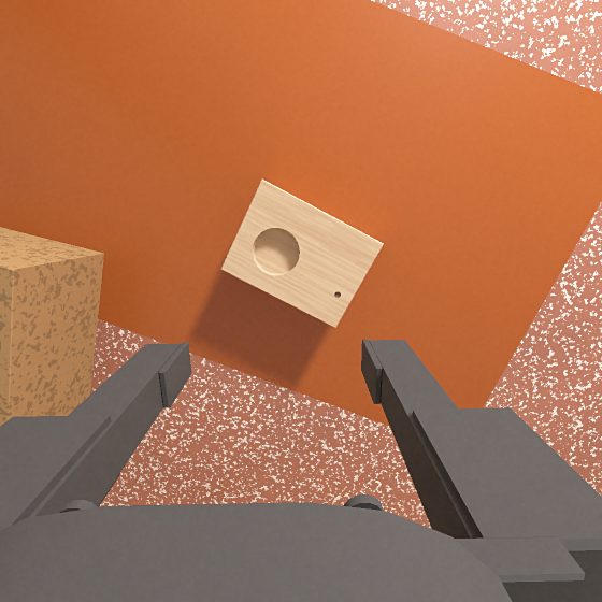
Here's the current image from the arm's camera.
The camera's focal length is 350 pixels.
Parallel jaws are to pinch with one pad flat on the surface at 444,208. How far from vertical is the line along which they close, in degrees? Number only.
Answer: 0
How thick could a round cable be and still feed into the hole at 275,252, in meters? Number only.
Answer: 0.030
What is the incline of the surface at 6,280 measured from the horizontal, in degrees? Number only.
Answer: 1
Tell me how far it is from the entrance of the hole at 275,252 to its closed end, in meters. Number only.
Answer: 0.008
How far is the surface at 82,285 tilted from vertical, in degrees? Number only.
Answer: 0
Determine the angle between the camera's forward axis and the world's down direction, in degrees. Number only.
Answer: 14
